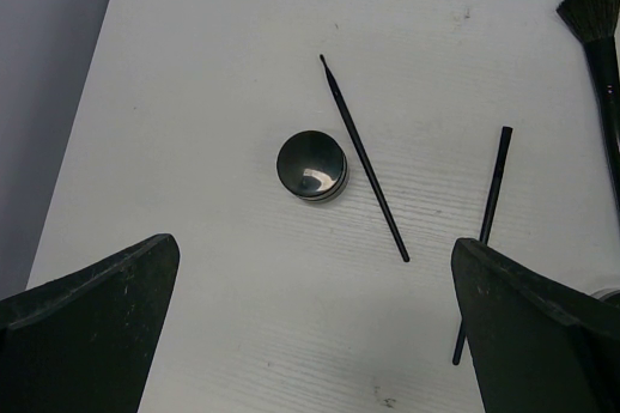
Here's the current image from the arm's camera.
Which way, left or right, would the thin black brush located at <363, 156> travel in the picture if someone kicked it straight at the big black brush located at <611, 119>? Right.
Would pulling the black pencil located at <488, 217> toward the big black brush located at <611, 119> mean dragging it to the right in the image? Yes.
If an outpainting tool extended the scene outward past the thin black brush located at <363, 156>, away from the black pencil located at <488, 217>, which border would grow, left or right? Left.
